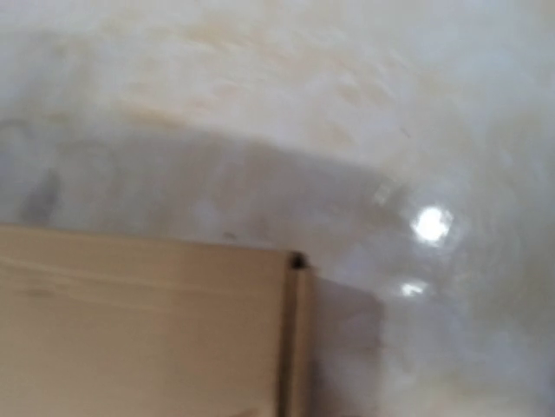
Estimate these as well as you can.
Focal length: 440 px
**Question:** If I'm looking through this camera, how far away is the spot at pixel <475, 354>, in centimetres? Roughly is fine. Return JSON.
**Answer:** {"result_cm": 14}

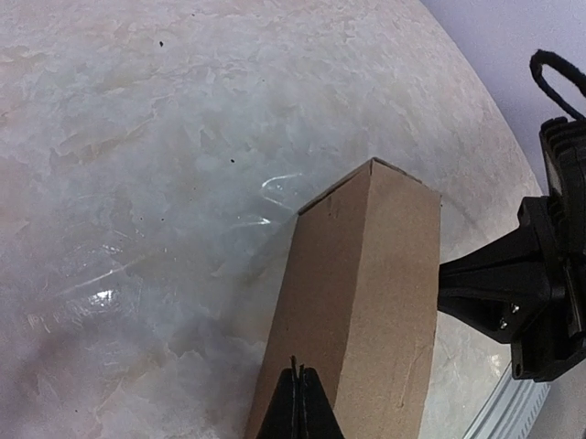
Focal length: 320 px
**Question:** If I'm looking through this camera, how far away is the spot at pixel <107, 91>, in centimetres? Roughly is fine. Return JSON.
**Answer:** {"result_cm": 20}

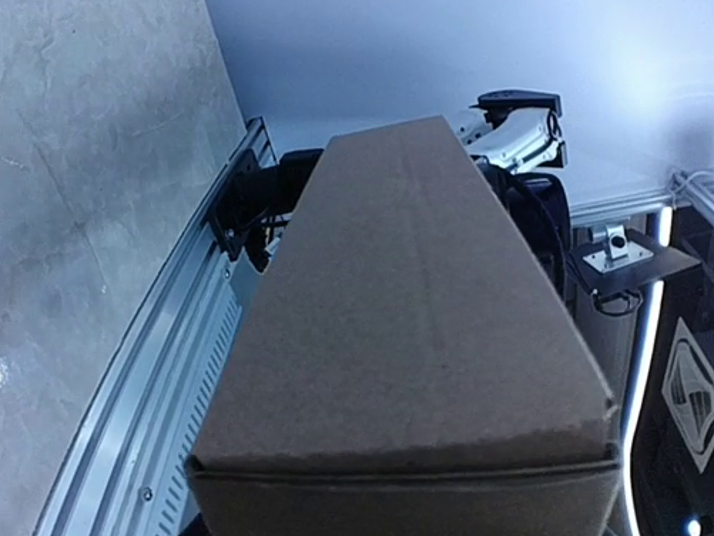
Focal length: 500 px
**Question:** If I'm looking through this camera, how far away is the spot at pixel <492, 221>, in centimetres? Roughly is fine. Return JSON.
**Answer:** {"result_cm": 10}

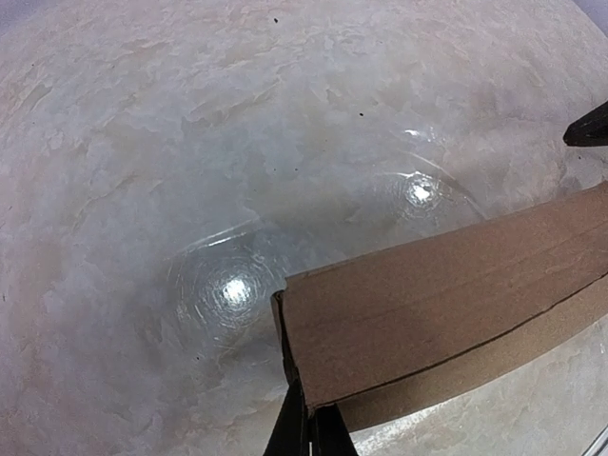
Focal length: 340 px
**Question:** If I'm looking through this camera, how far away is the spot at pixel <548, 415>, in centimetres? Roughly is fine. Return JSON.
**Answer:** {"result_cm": 17}

